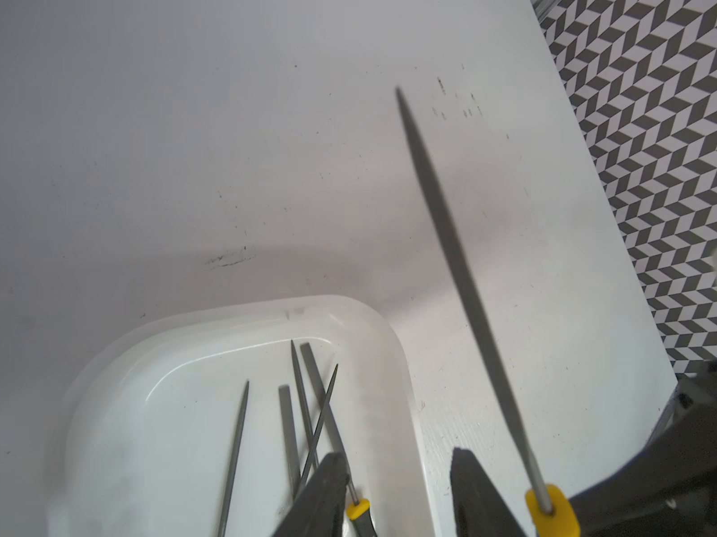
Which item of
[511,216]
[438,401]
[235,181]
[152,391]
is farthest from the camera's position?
[511,216]

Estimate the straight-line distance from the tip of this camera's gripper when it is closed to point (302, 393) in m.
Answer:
0.155

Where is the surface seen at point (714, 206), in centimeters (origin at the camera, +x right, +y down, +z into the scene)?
(57.4, -9.6, 45.5)

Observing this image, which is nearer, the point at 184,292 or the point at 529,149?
the point at 184,292

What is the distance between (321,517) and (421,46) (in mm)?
485

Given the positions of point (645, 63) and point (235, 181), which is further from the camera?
point (645, 63)

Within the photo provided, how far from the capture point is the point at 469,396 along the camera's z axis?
0.997 feet

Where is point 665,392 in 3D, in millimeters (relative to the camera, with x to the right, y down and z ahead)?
(550, 208, 497)

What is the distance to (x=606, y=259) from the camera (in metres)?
0.505

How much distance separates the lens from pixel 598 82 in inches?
21.44

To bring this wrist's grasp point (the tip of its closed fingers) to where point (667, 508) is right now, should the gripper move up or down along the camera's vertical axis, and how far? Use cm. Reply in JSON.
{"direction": "down", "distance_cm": 2.4}

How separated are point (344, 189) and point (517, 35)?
0.506 metres

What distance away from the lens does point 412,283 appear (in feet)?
1.011

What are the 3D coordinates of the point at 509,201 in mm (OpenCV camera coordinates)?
(212, -88, 413)

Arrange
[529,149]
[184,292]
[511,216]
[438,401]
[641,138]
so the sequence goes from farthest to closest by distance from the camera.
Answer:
[641,138], [529,149], [511,216], [438,401], [184,292]

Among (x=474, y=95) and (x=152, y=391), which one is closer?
(x=152, y=391)

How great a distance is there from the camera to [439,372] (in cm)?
29.5

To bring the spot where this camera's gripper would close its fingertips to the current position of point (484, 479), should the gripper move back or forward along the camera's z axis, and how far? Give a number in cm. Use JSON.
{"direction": "back", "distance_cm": 2.0}

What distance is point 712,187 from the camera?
1.483ft

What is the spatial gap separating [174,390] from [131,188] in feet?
0.449

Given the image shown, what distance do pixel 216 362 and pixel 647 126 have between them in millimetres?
727

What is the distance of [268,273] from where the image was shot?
0.249 meters

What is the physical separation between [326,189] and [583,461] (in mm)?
440

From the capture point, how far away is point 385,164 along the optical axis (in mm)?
332

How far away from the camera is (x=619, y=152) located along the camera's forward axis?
54.0 centimetres

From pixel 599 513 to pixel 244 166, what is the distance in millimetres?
293

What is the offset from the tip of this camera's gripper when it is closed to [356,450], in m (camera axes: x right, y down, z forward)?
(-0.007, 0.086, 0.149)
